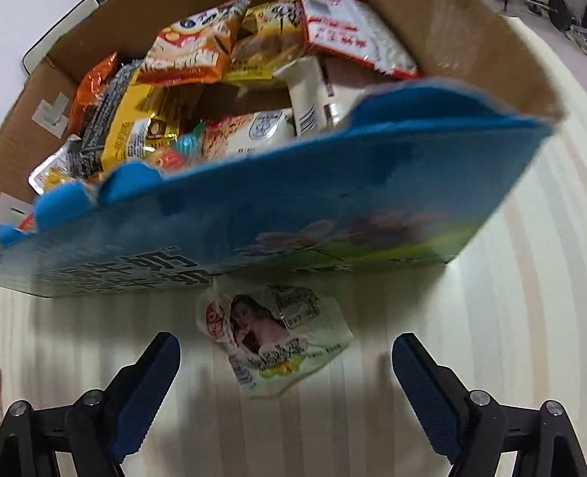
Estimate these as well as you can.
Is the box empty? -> No, it has several colorful packets in it.
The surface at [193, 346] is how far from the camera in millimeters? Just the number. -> 169
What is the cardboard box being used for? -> Holding small packaged items
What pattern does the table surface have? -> It has pale stripes in light wood-like tones.
